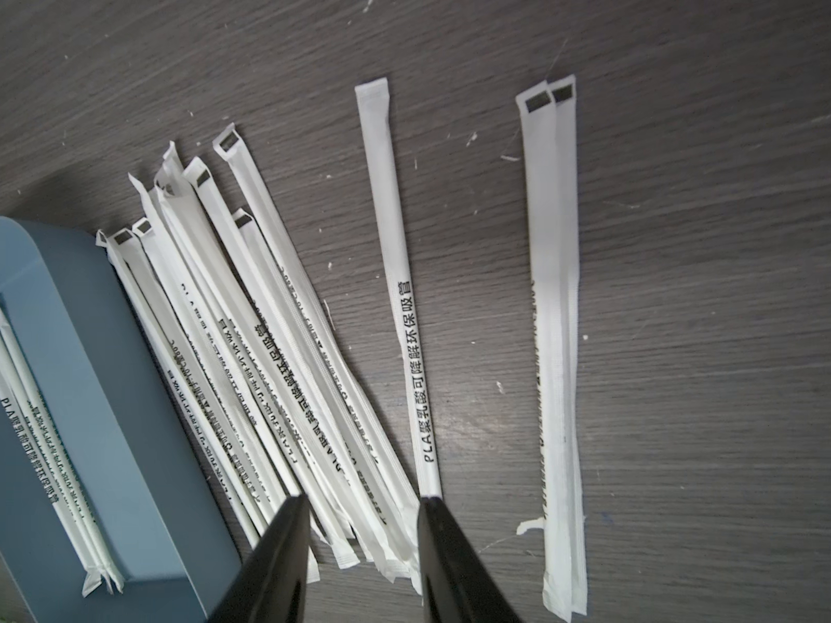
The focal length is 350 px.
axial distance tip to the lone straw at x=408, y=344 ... 89 mm
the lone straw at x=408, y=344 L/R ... right
